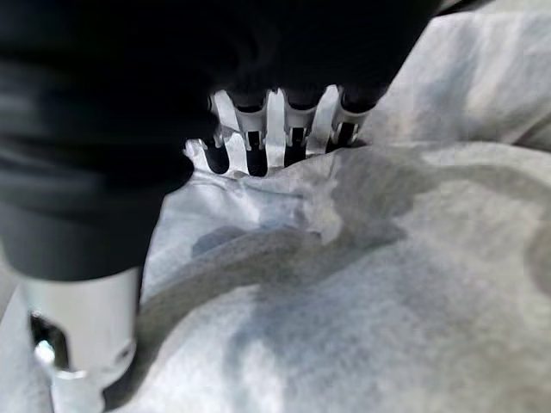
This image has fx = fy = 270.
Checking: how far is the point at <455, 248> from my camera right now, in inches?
3.3 inches
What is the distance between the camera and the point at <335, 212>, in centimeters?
11.5 centimeters
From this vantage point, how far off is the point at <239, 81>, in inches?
2.8 inches
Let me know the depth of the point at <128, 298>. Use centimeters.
6.3 centimeters
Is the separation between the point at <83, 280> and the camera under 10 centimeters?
yes
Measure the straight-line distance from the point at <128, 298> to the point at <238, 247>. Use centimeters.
5.3 centimeters
